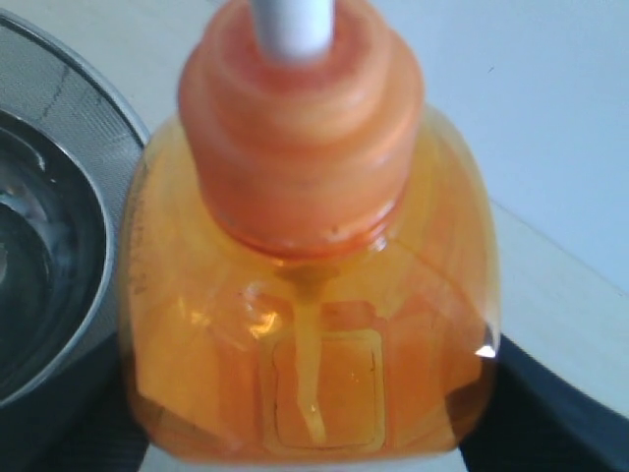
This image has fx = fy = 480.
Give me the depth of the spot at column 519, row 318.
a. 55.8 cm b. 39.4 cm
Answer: b.
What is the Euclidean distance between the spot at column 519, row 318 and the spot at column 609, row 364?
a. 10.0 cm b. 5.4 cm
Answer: a.
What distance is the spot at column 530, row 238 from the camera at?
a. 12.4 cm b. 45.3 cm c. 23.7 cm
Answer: b.
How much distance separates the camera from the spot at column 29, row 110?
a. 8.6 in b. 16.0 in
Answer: a.
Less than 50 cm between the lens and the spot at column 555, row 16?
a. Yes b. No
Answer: a.
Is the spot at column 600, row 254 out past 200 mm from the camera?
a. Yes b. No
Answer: a.
